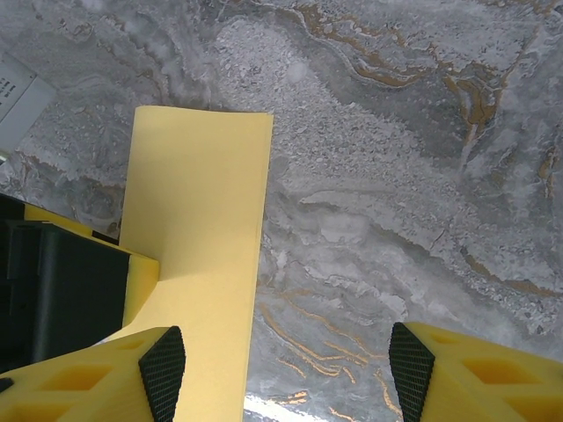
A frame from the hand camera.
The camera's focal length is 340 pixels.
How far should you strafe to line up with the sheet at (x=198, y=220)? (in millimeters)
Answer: I'd say 52 mm to the left.
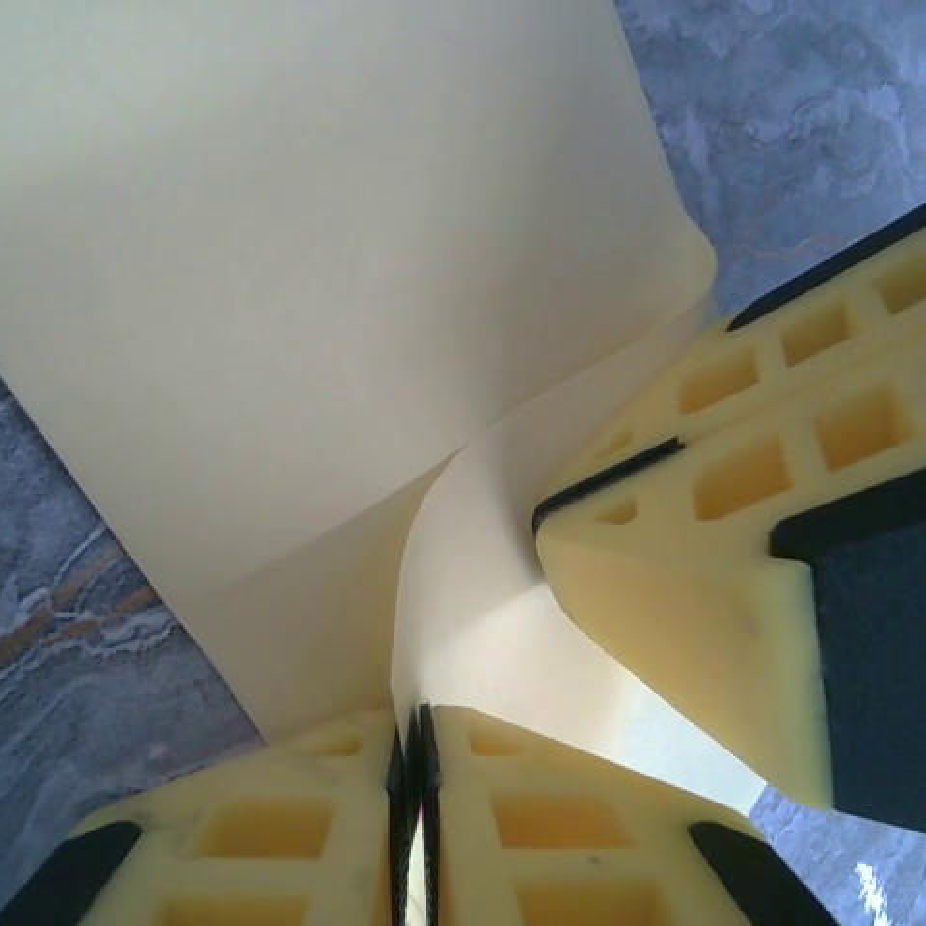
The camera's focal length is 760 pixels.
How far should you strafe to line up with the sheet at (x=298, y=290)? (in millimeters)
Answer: I'd say 13 mm to the left.
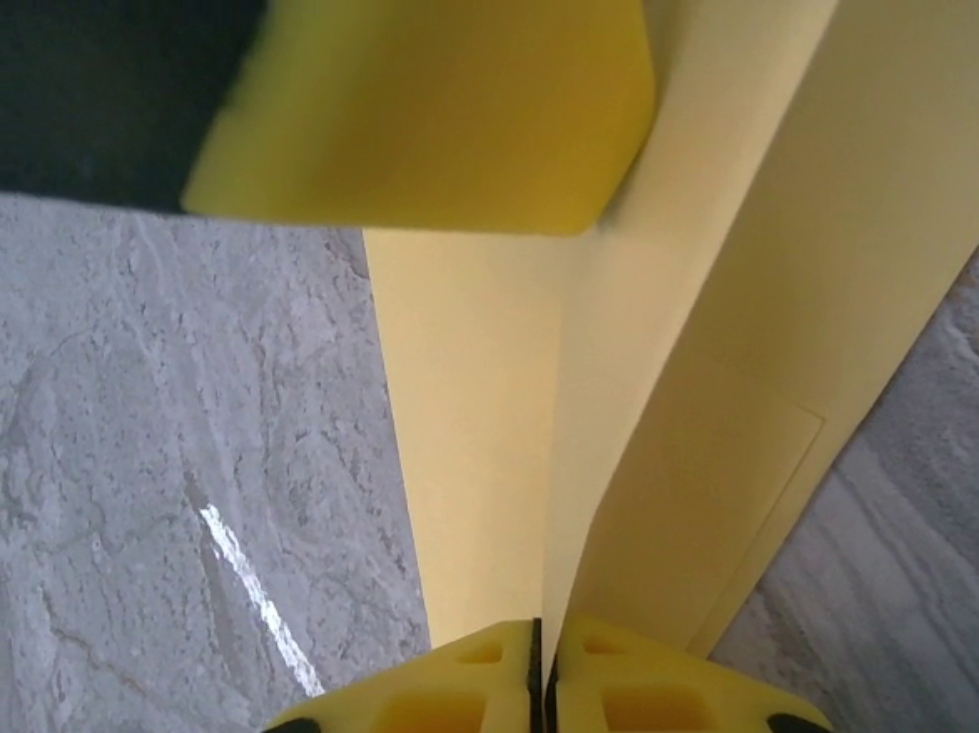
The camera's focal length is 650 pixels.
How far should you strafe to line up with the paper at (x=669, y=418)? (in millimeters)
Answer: I'd say 18 mm to the right.
